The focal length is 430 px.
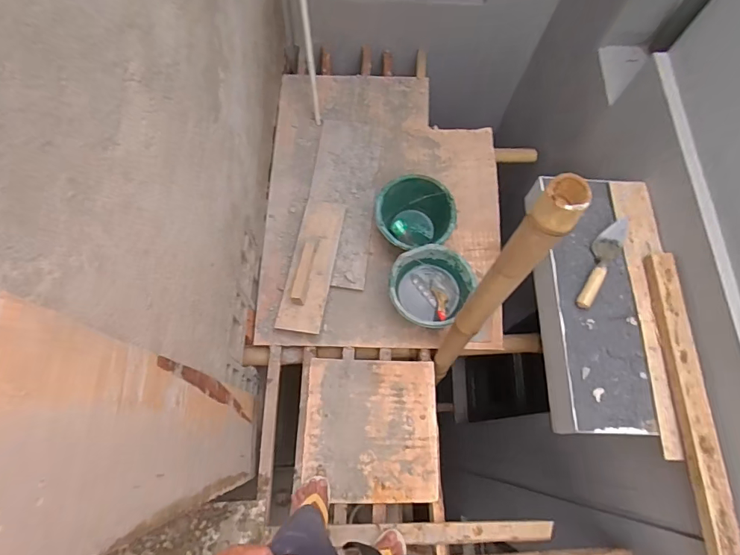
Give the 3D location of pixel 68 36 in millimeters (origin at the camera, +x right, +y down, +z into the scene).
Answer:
(-316, -253, 451)

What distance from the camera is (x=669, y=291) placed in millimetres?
1078

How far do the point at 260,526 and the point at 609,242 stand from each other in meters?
1.226

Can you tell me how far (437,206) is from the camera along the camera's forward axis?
146.9 cm

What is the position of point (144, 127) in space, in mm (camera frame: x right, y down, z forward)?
(-328, -219, 627)

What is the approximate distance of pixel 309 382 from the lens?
4.572 feet

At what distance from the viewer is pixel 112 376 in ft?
1.748

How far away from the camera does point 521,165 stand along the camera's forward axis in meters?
1.932

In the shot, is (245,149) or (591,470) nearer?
(245,149)

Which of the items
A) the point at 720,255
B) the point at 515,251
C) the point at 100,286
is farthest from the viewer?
the point at 720,255

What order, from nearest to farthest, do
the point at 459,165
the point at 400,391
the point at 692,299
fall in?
the point at 692,299 < the point at 400,391 < the point at 459,165

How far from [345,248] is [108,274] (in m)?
1.028

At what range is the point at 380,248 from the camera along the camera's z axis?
159.5 cm

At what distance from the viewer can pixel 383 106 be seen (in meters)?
1.861

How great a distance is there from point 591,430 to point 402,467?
563 millimetres

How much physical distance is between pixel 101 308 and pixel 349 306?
1.005m

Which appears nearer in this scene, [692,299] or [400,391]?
[692,299]

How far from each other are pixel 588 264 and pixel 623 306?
0.133 metres

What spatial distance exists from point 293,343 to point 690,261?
1131 mm

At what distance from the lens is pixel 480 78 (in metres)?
1.997

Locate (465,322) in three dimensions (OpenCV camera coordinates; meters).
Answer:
(0.231, 0.110, 1.055)

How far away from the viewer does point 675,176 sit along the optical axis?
3.764 feet
